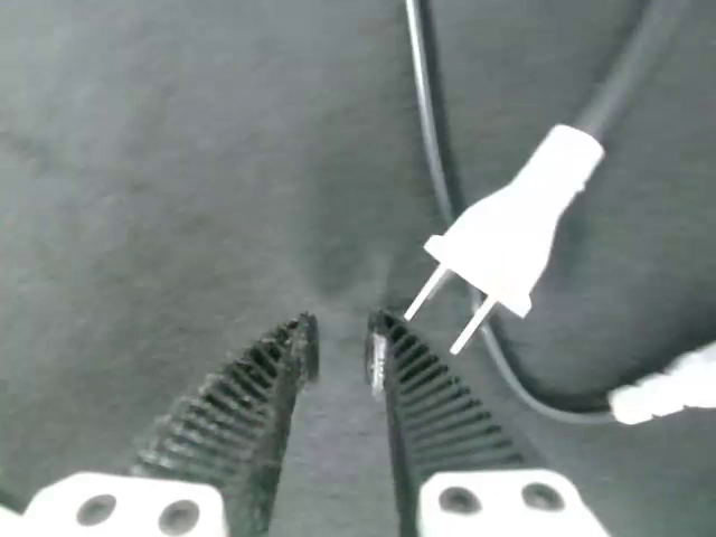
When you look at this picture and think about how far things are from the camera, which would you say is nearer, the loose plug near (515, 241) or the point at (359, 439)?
The loose plug near (515, 241).
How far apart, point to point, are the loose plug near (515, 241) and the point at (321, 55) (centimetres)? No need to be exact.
6 centimetres.
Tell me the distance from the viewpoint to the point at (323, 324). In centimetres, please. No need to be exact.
13 centimetres.
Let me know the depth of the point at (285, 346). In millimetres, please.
107 millimetres.
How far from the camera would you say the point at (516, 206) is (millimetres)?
112 millimetres.
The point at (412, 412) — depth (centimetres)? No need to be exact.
9 centimetres.
